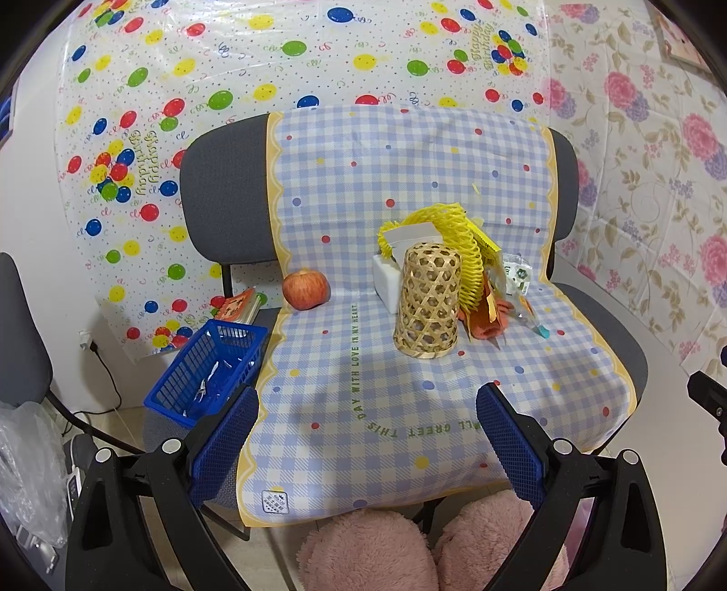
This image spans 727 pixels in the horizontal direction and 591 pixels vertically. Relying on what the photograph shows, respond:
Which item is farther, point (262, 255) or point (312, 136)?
point (262, 255)

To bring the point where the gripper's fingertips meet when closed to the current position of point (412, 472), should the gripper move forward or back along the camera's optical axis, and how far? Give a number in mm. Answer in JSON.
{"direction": "forward", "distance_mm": 118}

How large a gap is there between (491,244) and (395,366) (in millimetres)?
198

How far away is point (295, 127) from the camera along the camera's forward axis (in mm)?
402

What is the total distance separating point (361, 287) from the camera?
1.761ft

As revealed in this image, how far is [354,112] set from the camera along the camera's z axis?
0.397 metres

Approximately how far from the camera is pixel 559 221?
49.2cm

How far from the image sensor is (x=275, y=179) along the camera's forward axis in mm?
428

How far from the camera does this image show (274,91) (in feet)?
1.358

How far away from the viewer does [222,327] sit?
375 millimetres

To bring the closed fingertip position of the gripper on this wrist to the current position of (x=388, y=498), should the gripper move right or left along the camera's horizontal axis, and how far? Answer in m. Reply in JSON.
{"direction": "right", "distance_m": 0.024}

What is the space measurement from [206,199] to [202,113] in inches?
8.01

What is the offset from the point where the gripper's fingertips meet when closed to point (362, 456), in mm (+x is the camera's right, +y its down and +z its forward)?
(-3, 120, 136)

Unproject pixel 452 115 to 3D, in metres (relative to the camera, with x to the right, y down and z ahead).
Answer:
(0.163, -0.364, 0.417)

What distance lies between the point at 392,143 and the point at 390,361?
35.2 centimetres

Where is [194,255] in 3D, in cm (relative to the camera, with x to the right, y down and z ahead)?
(-40.9, -12.8, 57.0)

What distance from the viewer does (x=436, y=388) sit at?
1.059 ft

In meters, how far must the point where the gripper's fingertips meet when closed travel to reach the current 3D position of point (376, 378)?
0.226

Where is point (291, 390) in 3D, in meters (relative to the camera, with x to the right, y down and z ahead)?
(-0.097, 0.106, 0.347)

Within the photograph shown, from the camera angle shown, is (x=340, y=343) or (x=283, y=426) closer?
(x=283, y=426)

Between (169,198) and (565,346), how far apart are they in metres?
0.827

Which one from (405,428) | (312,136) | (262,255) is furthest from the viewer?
(262,255)

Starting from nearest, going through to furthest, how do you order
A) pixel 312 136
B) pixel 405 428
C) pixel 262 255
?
pixel 405 428 → pixel 312 136 → pixel 262 255

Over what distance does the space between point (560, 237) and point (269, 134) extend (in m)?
0.642

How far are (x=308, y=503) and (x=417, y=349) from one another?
0.231m

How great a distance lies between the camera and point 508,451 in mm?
76
